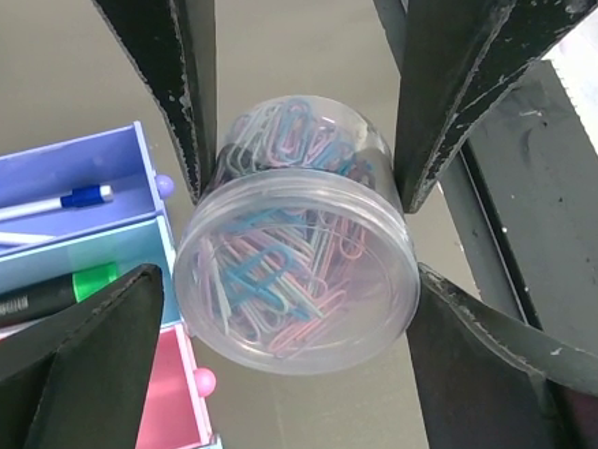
the depth at the point at (195, 283)? -> 12.6 cm
Need to know if the point at (37, 77) is further from the camera than the point at (279, 250). True or false? -> True
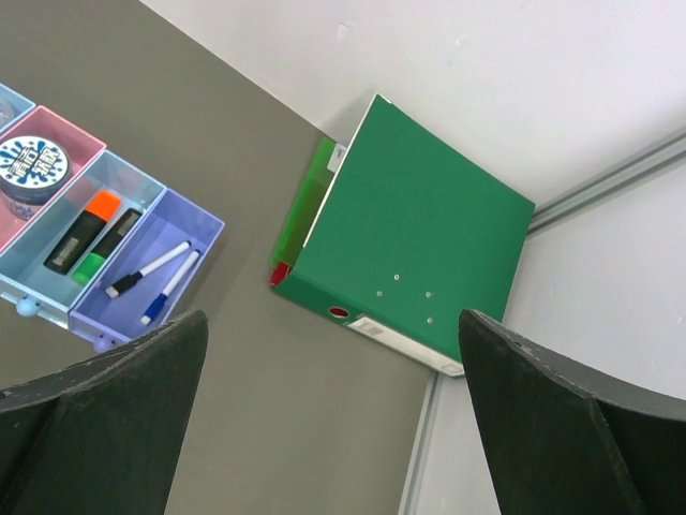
the depth at the point at (158, 81)? -> 59.4 cm
Need to know if the point at (394, 34) is further from the camera than the point at (158, 362). True or false? -> True
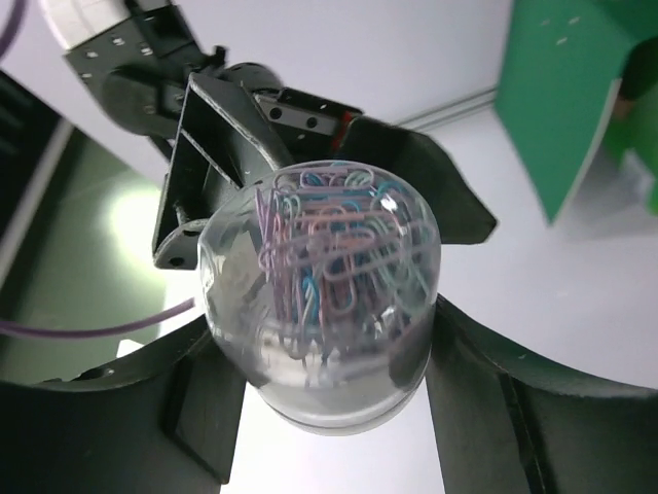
the depth at the point at (447, 15)? -> 66.4 cm
Need to know if the point at (16, 237) is further from the camera than the point at (490, 387). True or false? -> True
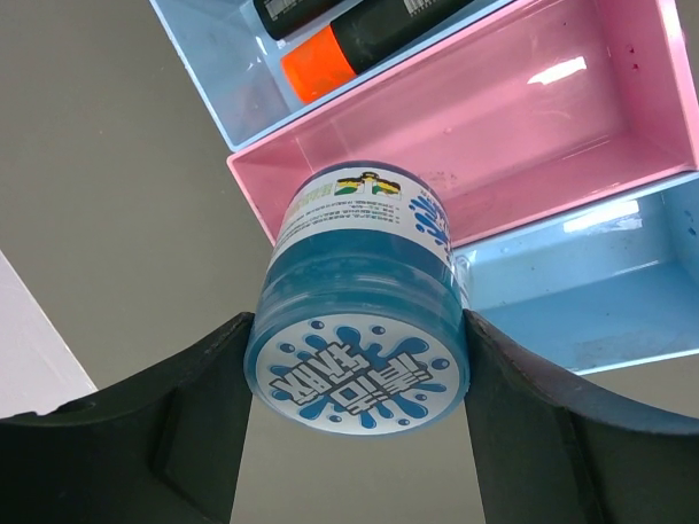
the depth at the point at (195, 115)? -> 27.4 cm
Need to know if the point at (561, 425) is further from the camera than the point at (629, 122). True or false? -> False
